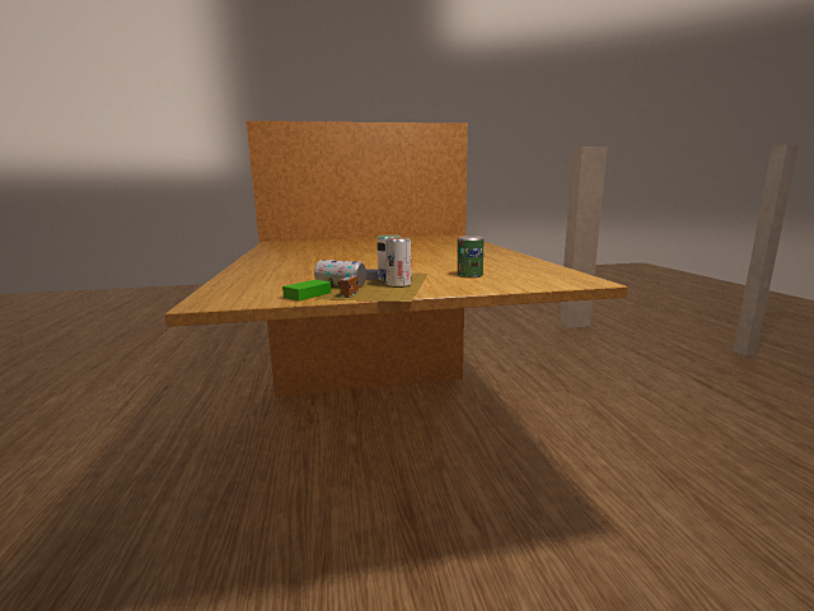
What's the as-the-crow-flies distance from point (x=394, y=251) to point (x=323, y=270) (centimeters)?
19.0 cm
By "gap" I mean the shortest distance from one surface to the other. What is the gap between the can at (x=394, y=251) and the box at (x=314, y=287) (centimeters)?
14.8 cm
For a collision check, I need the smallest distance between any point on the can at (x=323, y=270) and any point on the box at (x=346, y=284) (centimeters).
1.8 cm
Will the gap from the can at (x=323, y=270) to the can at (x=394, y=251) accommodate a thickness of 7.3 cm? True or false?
false
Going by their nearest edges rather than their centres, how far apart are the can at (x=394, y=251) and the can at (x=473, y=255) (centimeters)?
16.3 cm
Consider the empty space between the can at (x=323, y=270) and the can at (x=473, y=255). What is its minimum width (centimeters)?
27.0 cm
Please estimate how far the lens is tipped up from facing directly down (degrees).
75 degrees
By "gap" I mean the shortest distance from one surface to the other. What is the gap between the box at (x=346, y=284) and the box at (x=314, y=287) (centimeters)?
4.1 cm
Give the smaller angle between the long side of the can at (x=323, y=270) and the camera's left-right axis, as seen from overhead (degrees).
21 degrees
